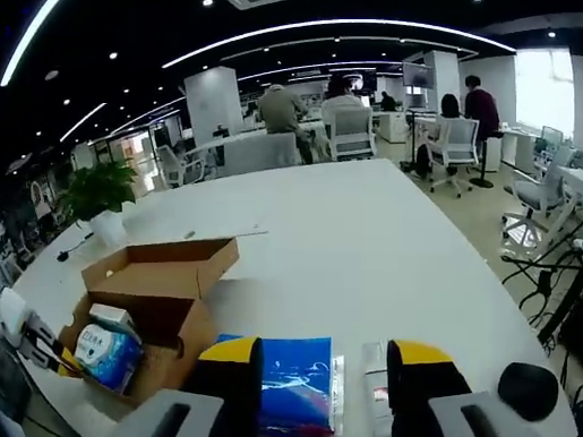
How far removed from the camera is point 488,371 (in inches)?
6.70

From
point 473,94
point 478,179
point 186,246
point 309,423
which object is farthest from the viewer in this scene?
point 478,179

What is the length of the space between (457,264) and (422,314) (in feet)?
0.488

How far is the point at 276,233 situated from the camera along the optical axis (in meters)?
0.581

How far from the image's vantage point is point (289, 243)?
52.9 centimetres

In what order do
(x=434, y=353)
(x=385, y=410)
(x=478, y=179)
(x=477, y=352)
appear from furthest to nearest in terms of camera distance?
(x=478, y=179)
(x=477, y=352)
(x=385, y=410)
(x=434, y=353)

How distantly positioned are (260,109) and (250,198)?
2171 mm

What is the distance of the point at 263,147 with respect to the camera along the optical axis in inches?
54.80

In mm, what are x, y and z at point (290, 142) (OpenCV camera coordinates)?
(-12, -440, 1329)

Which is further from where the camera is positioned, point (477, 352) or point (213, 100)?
point (213, 100)

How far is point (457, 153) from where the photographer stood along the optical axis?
86.43 inches

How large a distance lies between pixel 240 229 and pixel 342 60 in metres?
6.295

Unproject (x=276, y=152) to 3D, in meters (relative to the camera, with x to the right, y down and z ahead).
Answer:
(-0.091, -0.391, 1.374)

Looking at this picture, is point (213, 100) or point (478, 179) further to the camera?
point (213, 100)

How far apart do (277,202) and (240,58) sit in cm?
574.5

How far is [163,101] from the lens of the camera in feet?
16.823

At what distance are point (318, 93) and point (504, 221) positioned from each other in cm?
487.6

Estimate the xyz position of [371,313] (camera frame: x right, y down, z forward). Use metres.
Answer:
(0.116, 0.138, 0.316)

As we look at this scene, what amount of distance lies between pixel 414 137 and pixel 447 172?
0.854 meters

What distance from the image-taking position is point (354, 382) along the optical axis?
0.739 feet

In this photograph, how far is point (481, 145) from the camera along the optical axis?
7.949ft

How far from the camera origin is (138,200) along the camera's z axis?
4.169 feet

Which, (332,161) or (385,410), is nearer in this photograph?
(385,410)
